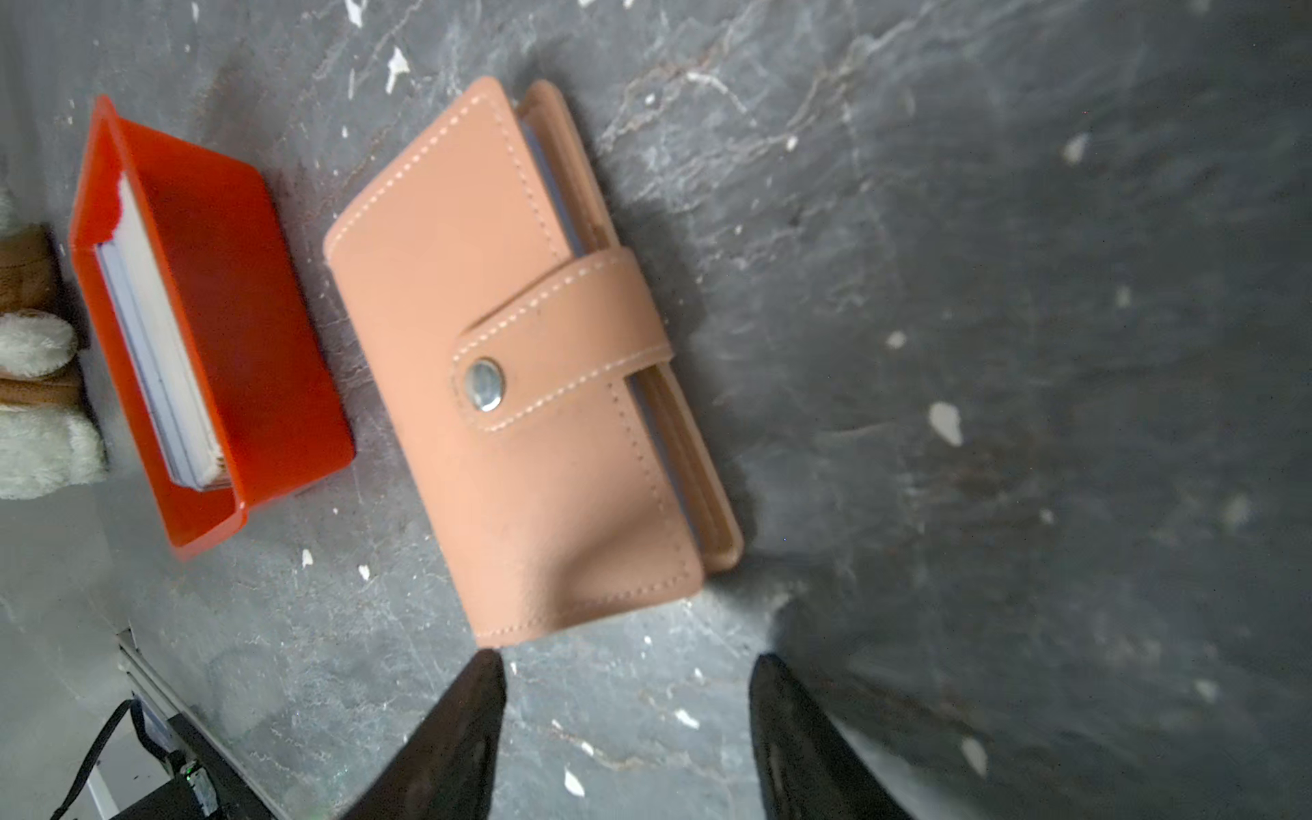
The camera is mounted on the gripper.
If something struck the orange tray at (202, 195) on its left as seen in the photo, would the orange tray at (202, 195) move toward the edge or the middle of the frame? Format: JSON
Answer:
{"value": "the middle"}
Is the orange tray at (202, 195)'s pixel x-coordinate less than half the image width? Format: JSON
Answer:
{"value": "yes"}
